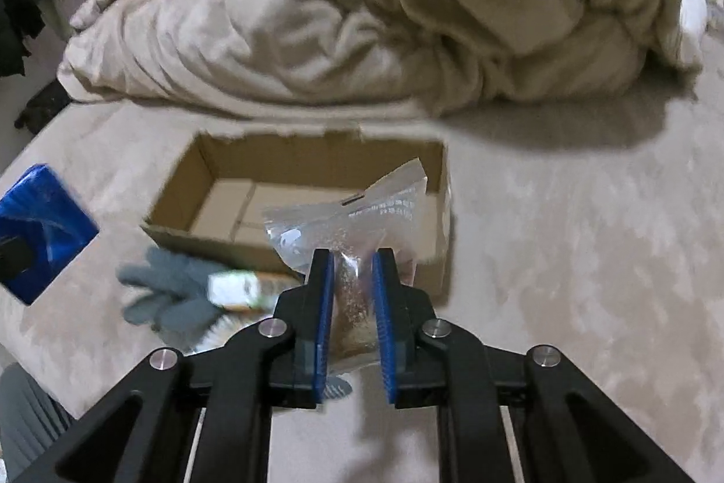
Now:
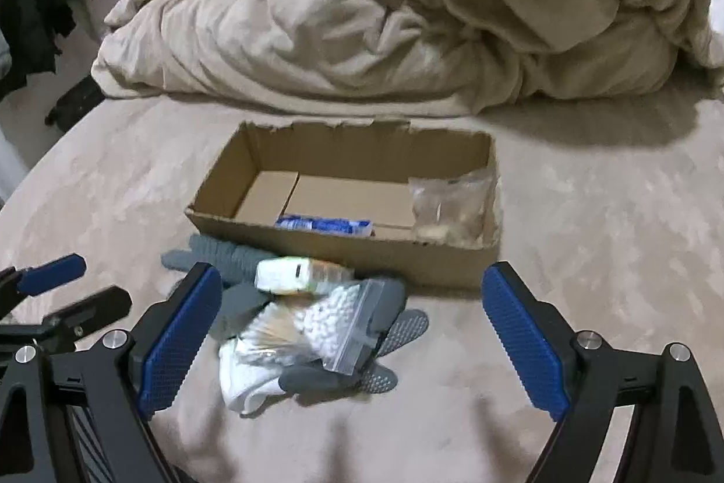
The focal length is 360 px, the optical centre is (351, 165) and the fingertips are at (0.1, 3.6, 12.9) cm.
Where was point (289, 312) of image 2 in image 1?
[240, 325]
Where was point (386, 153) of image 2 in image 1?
[339, 161]
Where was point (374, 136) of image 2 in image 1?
[325, 145]
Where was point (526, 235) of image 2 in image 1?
[482, 244]
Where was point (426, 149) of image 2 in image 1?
[377, 157]
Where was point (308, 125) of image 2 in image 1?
[261, 136]
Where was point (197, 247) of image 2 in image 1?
[153, 259]
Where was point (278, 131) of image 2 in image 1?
[232, 141]
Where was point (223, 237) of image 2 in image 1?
[178, 249]
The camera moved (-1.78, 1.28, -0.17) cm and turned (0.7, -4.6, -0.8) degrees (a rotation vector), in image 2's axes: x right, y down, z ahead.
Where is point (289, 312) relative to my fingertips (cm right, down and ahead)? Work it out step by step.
Match in image 1: (240, 325)
Lens distortion: too large to triangulate
Estimated depth: about 23.0 cm
Right of the camera: about -4.3 cm
Down from the camera: about 10.1 cm
From the fingertips = (right, down, depth) - fingertips = (-4.3, 10.1, 23.0) - (0.1, 3.6, 12.9) = (-4.4, 6.5, 10.1) cm
Between the fingers? no
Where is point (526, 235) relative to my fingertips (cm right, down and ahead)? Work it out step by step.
Match in image 1: (482, 244)
Lens distortion: too large to triangulate
Estimated depth: about 28.8 cm
Right of the camera: about 15.5 cm
Down from the camera: about 6.2 cm
From the fingertips = (right, down, depth) - fingertips = (15.5, 6.2, 28.8) - (0.1, 3.6, 12.9) = (15.4, 2.6, 15.9) cm
Between the fingers? no
